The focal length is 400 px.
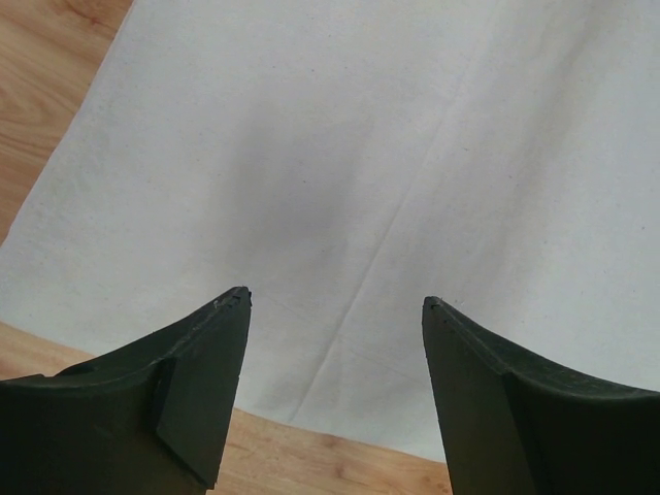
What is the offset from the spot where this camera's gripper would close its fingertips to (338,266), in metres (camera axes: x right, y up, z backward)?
(0.002, 0.010, -0.080)

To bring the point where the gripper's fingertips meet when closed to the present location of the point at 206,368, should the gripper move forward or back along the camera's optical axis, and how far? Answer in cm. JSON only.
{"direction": "back", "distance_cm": 4.8}

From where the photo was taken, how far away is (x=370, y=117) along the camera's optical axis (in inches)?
8.94

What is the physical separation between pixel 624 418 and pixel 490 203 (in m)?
0.215

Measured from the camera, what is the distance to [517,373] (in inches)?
3.02

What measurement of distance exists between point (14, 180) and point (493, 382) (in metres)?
0.223

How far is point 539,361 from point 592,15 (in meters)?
0.231

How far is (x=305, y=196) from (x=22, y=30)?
0.499 ft

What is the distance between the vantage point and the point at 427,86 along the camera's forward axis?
9.19 inches

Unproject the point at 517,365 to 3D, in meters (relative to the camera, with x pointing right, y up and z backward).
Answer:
(0.037, -0.024, -0.083)

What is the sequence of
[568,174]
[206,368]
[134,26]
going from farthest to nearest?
[568,174] > [134,26] > [206,368]

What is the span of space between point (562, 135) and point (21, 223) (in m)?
0.293

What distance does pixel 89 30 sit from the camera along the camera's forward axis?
191mm

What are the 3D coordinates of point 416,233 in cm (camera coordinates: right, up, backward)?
(4.7, 1.0, -24.0)

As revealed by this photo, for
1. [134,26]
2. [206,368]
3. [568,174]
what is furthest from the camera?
[568,174]

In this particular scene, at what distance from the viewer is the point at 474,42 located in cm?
23.7

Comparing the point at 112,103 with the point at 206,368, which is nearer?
the point at 206,368

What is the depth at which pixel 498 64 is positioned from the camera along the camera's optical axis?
0.239 metres

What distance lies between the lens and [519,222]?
24.6 centimetres

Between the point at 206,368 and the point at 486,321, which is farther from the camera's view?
the point at 486,321

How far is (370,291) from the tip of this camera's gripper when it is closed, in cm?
8.9

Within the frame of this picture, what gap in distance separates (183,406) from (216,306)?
39mm

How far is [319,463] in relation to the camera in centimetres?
23.7

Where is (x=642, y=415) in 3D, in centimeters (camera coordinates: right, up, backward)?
(3.5, -1.8, -4.5)

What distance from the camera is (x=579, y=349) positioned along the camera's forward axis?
0.841 feet

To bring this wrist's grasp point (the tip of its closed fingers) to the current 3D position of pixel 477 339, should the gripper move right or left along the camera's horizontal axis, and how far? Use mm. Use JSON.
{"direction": "right", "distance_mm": 35}

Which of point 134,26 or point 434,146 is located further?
point 434,146
